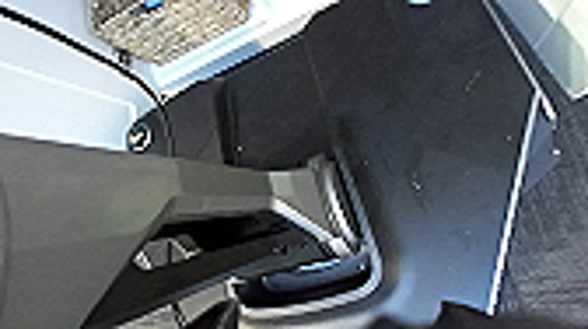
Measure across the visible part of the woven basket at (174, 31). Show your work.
Actual size ~ 29.3 cm
Edge pixels: (96, 31), (229, 31)
Size in pixels = 229 - 96 = 133 px
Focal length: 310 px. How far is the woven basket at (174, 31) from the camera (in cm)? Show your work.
Depth = focal length * actual size / size in pixels = 310 * 29.3 / 133 = 68.3 cm
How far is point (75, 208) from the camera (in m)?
0.111
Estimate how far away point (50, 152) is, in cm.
11.1
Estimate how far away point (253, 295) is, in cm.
43.3
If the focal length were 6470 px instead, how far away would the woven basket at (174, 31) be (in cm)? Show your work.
Depth = focal length * actual size / size in pixels = 6470 * 29.3 / 133 = 1425.3 cm
